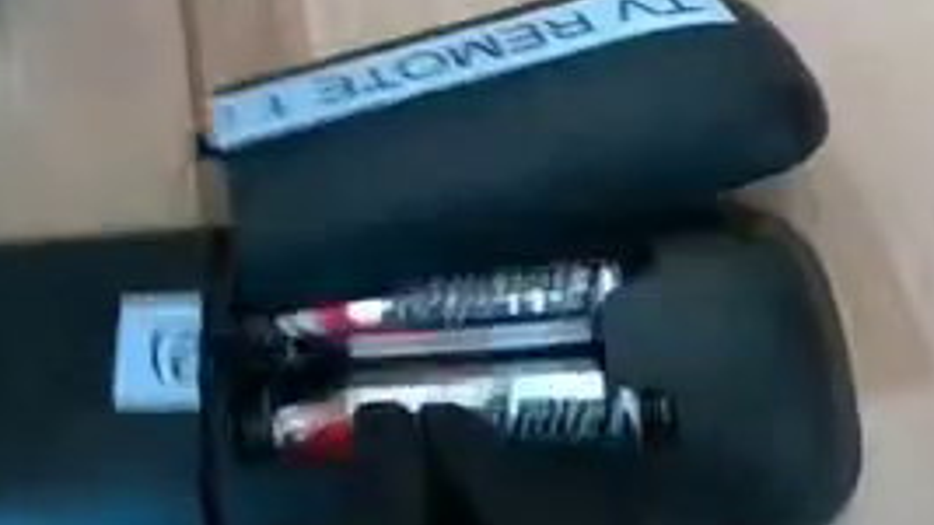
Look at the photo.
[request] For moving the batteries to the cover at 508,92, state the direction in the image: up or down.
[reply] Up
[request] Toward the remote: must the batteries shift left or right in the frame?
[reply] Left
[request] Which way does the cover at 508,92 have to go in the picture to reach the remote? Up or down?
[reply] Down
